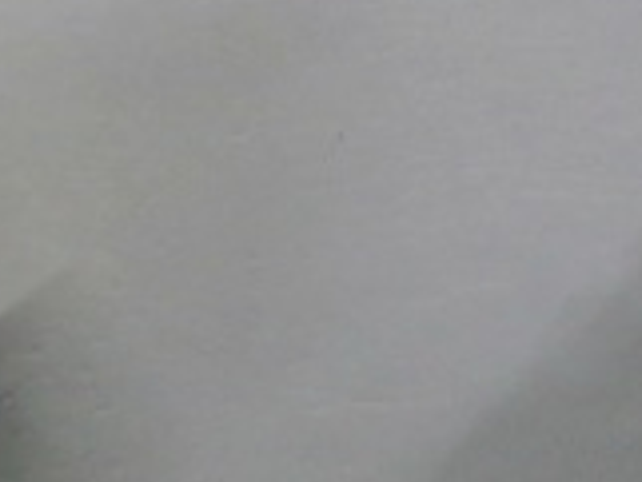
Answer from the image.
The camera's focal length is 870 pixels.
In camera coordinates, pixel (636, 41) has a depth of 12 centimetres.
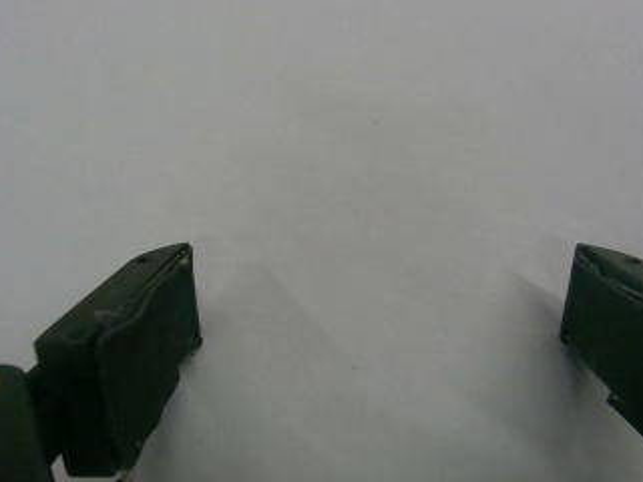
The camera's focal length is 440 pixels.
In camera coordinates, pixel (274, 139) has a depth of 13 centimetres.
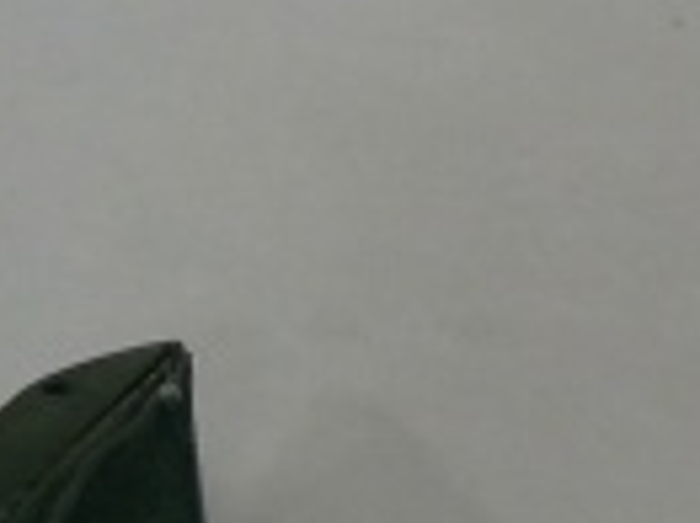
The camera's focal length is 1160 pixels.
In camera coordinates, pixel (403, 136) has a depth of 13 centimetres.
